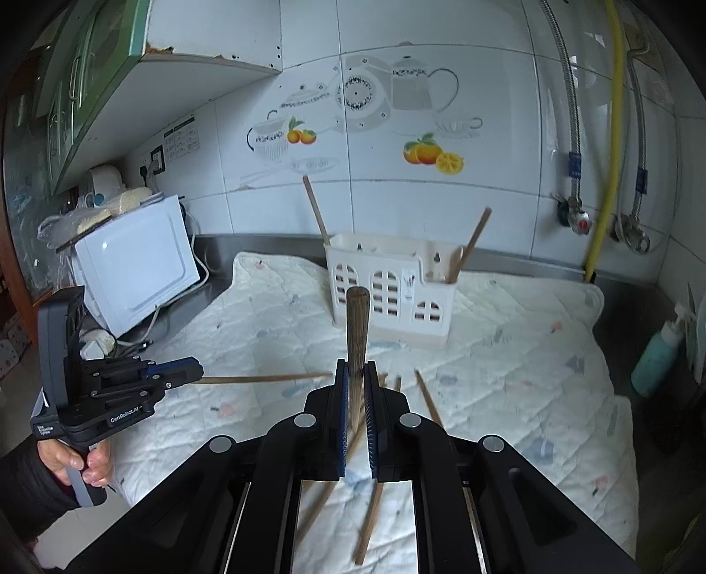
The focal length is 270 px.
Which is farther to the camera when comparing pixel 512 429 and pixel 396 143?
pixel 396 143

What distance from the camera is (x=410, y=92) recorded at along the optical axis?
0.333 meters

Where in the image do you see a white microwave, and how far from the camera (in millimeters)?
(133,270), 459 millimeters

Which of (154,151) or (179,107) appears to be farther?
(154,151)

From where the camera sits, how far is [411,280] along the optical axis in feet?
1.143

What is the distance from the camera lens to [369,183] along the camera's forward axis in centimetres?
44.5

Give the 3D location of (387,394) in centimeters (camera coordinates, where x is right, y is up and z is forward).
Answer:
(1.3, -3.5, 9.7)

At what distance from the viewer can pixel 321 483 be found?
22.4 cm

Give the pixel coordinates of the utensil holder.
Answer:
(388, 292)

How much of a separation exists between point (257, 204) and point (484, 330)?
0.524 metres

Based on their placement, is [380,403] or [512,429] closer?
[380,403]

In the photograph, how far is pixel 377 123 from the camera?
1.254ft

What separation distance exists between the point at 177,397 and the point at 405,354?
0.344 metres

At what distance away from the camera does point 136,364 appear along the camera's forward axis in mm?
193

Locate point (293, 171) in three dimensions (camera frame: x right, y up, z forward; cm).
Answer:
(-11.5, 25.4, 48.3)

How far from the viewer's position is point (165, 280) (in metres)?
0.548

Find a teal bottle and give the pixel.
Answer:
(658,358)

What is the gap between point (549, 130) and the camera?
27.4cm

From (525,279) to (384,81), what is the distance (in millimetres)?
403

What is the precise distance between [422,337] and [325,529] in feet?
0.946
